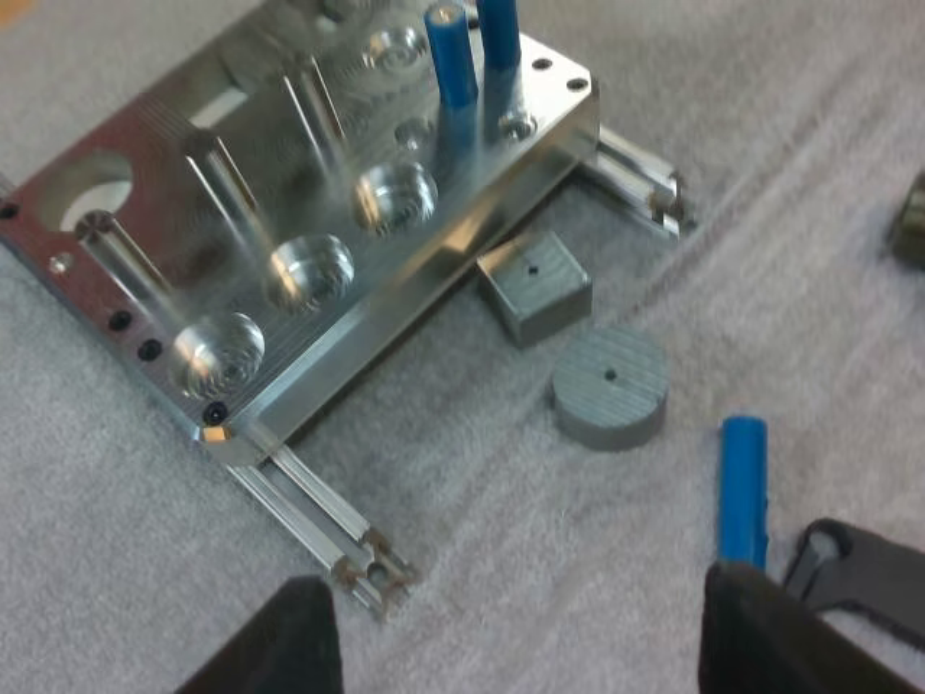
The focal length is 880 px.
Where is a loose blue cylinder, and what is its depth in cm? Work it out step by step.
Pixel: (745, 490)
Edge pixels: (717, 493), (768, 493)
Span in pixels = 768 - 717 = 51 px
True span ~ 2.0 cm
Distance = focal length * true span / span in pixels = 880 * 2.0 / 51 = 34.5 cm
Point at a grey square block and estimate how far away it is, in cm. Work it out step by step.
Pixel: (534, 286)
Edge pixels: (512, 240), (559, 329)
Span in pixels = sqrt((559 - 512)**2 + (329 - 240)**2) = 101 px
True span ~ 4.7 cm
Distance = focal length * true span / span in pixels = 880 * 4.7 / 101 = 41.0 cm
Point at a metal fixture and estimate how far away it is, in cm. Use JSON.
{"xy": [334, 190], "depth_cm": 40.1}
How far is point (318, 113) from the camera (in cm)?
39.9
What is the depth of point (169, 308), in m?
0.38
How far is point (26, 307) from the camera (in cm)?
46.3
